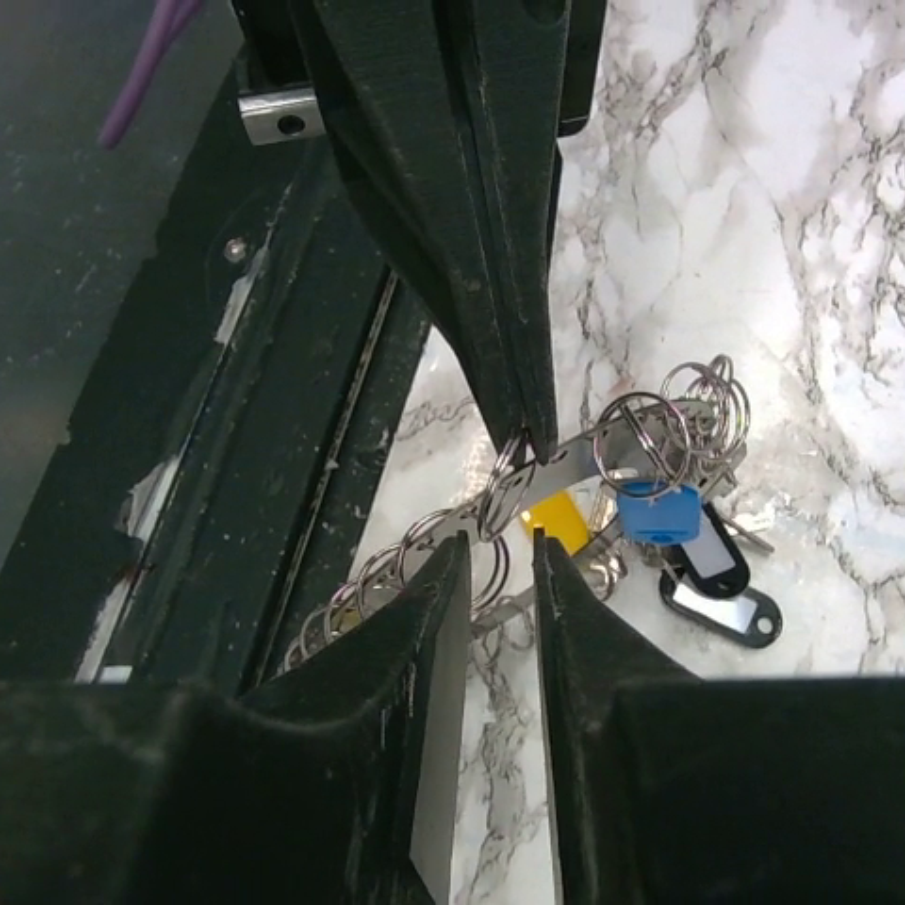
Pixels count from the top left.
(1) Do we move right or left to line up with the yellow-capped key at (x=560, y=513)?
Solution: right
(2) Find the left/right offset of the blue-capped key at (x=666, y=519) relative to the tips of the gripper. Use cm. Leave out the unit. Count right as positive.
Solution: 4.2
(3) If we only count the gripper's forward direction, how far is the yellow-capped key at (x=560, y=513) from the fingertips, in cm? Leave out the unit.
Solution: 8.7
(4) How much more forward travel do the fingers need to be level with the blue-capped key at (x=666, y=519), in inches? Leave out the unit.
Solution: 1.3
